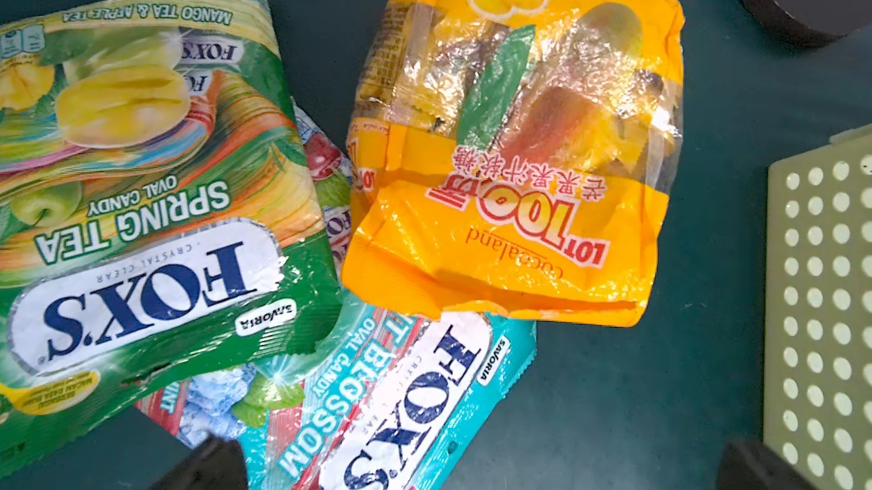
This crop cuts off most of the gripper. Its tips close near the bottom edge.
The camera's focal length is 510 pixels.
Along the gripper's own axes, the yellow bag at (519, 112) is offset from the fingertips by 0.6 inches to the right, 0.5 inches up and 5.8 inches forward.
